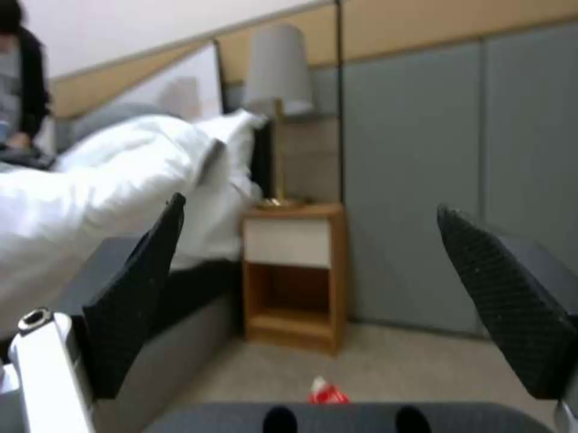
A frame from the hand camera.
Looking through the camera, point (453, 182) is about 1.17 m away.
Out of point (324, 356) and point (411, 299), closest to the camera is point (324, 356).
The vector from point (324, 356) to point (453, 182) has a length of 0.73 m.
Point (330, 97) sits 1.33 m from the camera.
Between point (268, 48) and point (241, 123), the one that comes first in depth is point (268, 48).
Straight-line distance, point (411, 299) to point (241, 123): 0.97 m.
